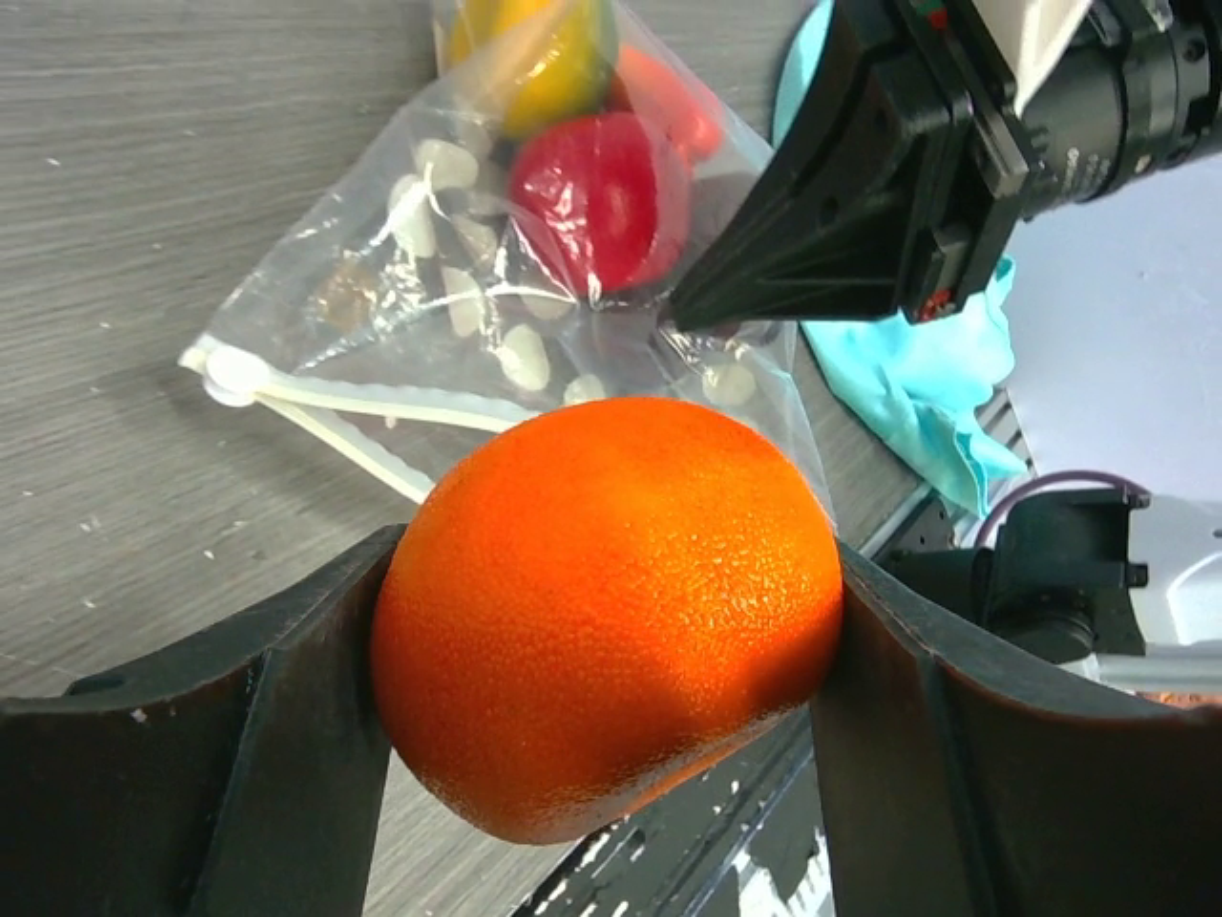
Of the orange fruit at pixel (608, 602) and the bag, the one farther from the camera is the bag.
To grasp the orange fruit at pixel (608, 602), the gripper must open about 2.8 inches.
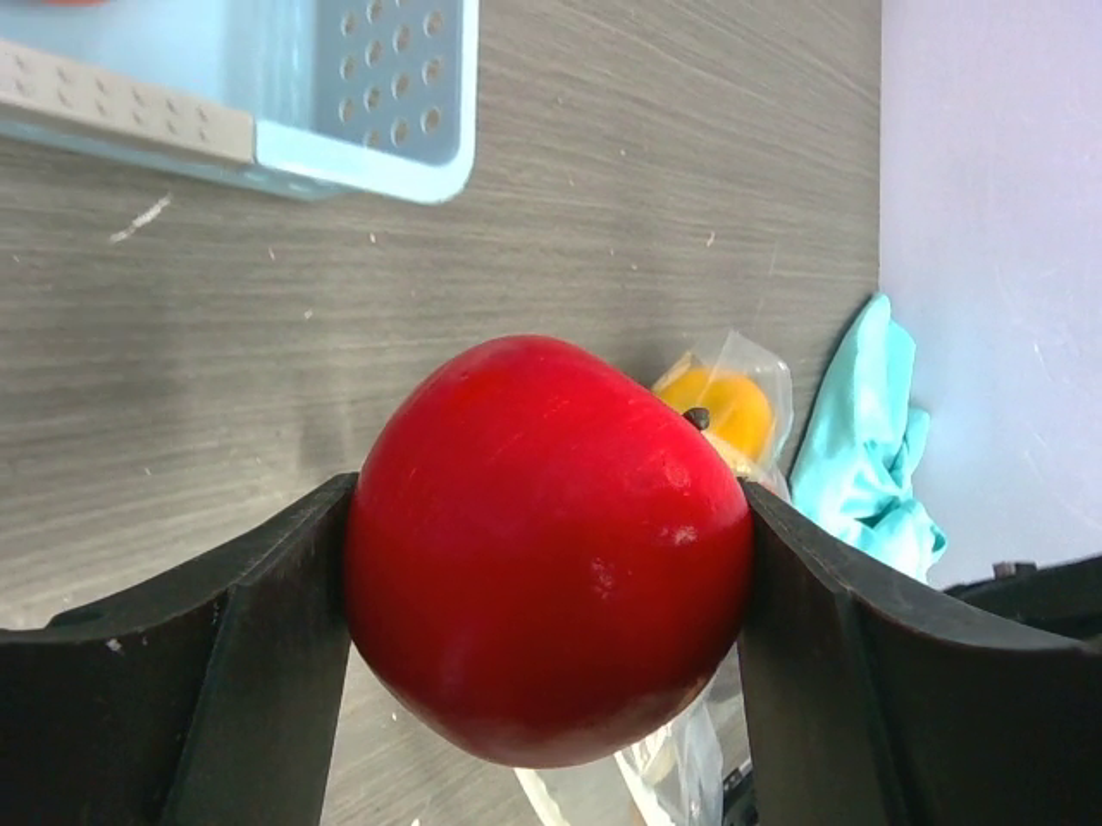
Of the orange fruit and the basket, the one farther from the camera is the orange fruit.
